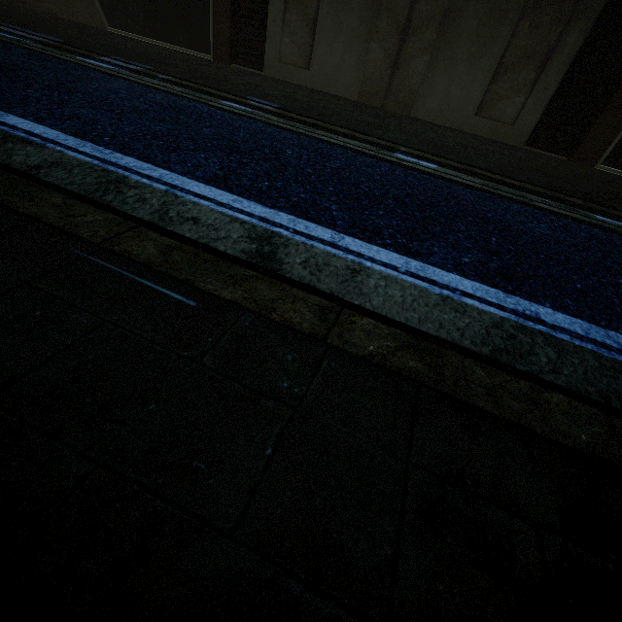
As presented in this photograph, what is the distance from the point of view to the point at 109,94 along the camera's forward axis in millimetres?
4043

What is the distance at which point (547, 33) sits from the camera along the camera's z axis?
701cm

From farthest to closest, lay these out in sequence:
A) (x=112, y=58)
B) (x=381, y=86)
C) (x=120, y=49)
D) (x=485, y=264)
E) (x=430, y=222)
(x=381, y=86) > (x=120, y=49) > (x=112, y=58) > (x=430, y=222) > (x=485, y=264)

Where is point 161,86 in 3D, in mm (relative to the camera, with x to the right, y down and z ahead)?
(-2496, -3764, 5203)

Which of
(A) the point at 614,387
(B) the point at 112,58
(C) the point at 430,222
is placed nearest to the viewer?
(A) the point at 614,387

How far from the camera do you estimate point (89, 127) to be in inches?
115

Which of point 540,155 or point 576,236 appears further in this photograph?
point 540,155

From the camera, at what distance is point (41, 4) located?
14.1 m

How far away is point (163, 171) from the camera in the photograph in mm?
2486

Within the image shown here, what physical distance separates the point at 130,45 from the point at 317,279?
11.0 m

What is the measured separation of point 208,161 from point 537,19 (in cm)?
890

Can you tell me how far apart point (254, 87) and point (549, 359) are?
7783mm

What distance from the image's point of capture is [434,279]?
6.62ft

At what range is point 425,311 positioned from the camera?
1741mm

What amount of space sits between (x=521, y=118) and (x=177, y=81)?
26.9ft

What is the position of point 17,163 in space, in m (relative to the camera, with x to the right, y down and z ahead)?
(-2.04, -1.02, 2.16)

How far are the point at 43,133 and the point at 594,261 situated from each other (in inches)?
195

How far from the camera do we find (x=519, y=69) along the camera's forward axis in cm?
748

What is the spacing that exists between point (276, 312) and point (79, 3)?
15.6m

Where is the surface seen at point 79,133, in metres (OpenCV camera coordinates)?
(-2.06, -1.57, 2.76)

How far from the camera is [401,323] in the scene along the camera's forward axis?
65.0 inches

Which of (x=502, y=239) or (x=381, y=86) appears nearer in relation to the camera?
(x=502, y=239)

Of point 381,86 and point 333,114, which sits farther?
point 381,86
